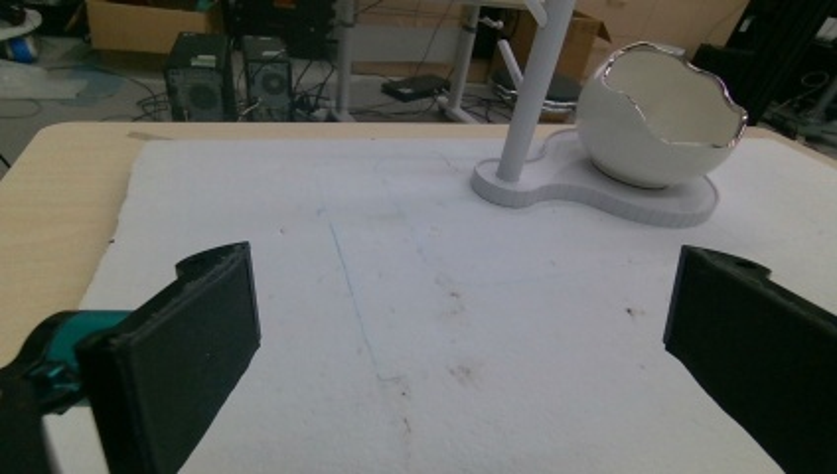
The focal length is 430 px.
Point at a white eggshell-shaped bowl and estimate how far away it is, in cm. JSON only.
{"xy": [682, 119], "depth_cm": 40.9}
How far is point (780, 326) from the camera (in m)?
0.066
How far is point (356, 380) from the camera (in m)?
0.207
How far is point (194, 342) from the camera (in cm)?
6.7
